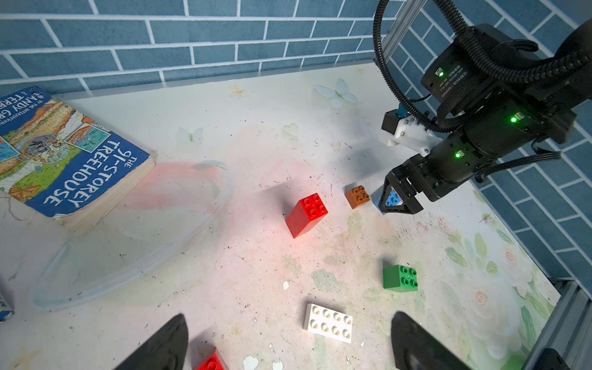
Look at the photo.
[INFO] nearer the camera, the spot at x=530, y=308 or the spot at x=80, y=274: the spot at x=80, y=274
[INFO] nearer the camera, the spot at x=218, y=31 or the spot at x=472, y=47: the spot at x=472, y=47
[INFO] nearer the camera, the spot at x=277, y=210 or the spot at x=261, y=281: the spot at x=261, y=281
[INFO] true distance the spot at x=261, y=281 to the spot at x=80, y=274: 0.22 m
[INFO] camera range to the spot at x=324, y=274: 0.33 m
[INFO] est. distance the spot at x=277, y=210 to the spot at x=324, y=274: 0.12 m
